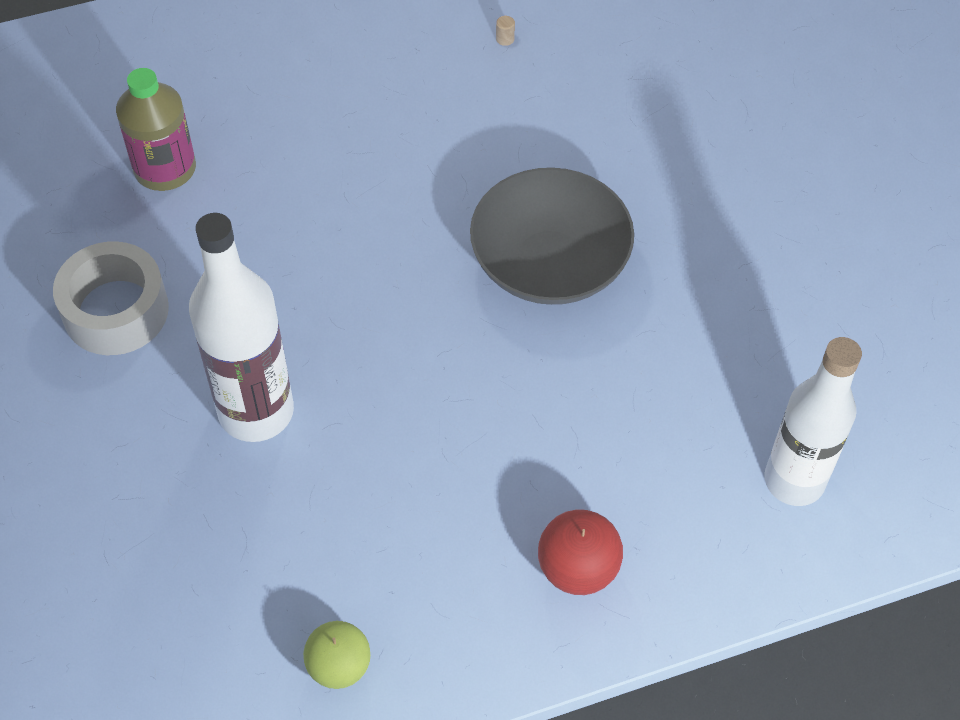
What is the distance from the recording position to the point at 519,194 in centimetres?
165.7

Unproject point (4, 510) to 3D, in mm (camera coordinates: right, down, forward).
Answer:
(-455, 144, 1486)

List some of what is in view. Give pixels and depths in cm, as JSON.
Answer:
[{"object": "bowl", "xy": [552, 235], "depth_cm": 165.7}]

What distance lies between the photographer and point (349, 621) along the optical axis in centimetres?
142.8

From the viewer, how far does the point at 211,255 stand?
1.302 metres

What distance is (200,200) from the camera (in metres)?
1.684

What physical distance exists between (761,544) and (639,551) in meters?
0.116

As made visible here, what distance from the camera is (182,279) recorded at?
64.13 inches

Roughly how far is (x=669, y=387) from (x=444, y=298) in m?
0.252

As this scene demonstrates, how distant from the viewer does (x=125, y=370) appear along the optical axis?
1.569 metres

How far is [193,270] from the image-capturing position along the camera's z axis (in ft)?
5.365

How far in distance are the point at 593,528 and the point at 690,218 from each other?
428 mm

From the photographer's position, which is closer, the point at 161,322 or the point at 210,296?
the point at 210,296

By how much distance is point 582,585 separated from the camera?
1399 millimetres

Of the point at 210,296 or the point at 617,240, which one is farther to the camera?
the point at 617,240

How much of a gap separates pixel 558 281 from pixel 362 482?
1.004 ft

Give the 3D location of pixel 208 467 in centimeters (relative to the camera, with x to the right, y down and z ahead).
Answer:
(-26.4, 10.5, 151.2)
